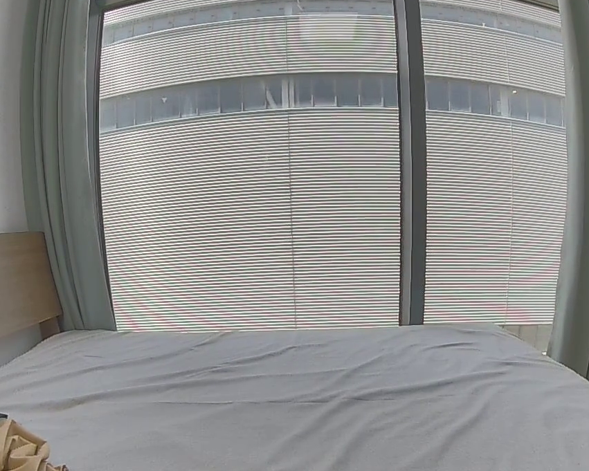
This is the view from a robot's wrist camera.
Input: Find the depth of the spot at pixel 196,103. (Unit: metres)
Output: 1.62 meters
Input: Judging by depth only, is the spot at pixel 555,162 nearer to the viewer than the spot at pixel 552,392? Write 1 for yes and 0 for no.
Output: 0
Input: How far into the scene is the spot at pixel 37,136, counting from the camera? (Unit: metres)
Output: 1.47 meters
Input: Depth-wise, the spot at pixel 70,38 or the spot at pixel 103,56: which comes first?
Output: the spot at pixel 70,38
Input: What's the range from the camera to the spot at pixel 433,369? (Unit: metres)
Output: 0.90 meters
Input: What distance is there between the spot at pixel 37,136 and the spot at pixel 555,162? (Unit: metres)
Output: 2.29 meters
